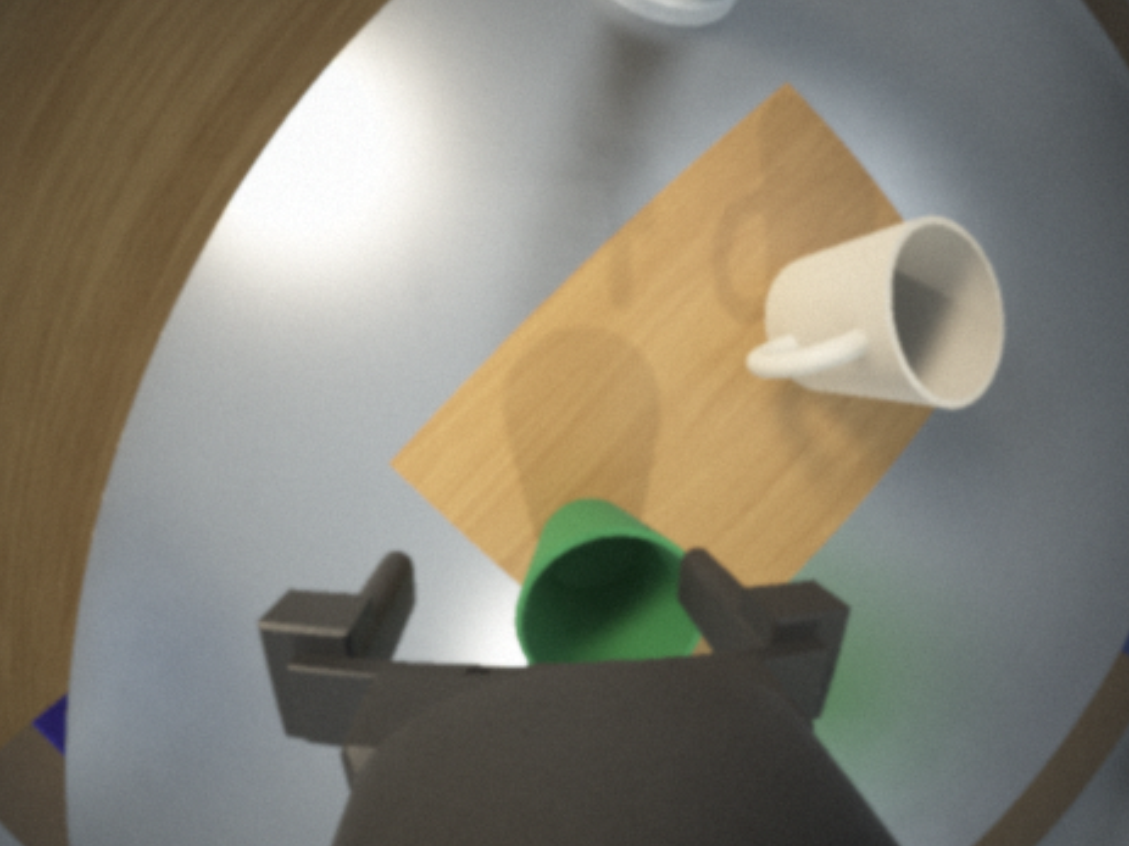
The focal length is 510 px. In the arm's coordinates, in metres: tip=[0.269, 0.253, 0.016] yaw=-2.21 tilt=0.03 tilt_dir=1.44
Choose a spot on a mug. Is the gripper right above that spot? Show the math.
Mug: at (854, 298)
Going straight down, the gripper lands at: (540, 491)
Gap right in the image ≈ 0.121 m
Gap up in the image ≈ 0.096 m
Image right, in the arm's axes = (cos(yaw), sin(yaw)) = (cos(-2.21), sin(-2.21)) = (-0.597, -0.803)
Image up, in the arm's axes = (-sin(yaw), cos(yaw)) = (0.803, -0.597)
Move = gap right · image right + gap up · image up = 0.121 · (-0.597, -0.803) + 0.096 · (0.803, -0.597) = (0.005, -0.154) m
Target = tip + move = (0.269, 0.253) + (0.005, -0.154) = (0.274, 0.099) m
Distance to move = √(0.005² + (-0.154)²) = 0.154 m
Lined up (within 0.02 m)? 0.154 ≥ 0.02, so no
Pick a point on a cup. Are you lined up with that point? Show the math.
Cup: at (601, 591)
Going straight down, the gripper lands at: (540, 491)
Gap right in the image ≈ 0.033 m
Gap up in the image ≈ -0.053 m
Image right, in the arm's axes = (cos(yaw), sin(yaw)) = (cos(-2.21), sin(-2.21)) = (-0.597, -0.803)
Image up, in the arm's axes = (-sin(yaw), cos(yaw)) = (0.803, -0.597)
Move = gap right · image right + gap up · image up = 0.033 · (-0.597, -0.803) + (-0.053) · (0.803, -0.597) = (-0.062, 0.005) m
Target = tip + move = (0.269, 0.253) + (-0.062, 0.005) = (0.207, 0.258) m
Distance to move = √((-0.062)² + 0.005²) = 0.062 m
Lined up (within 0.02 m)? 0.062 ≥ 0.02, so no
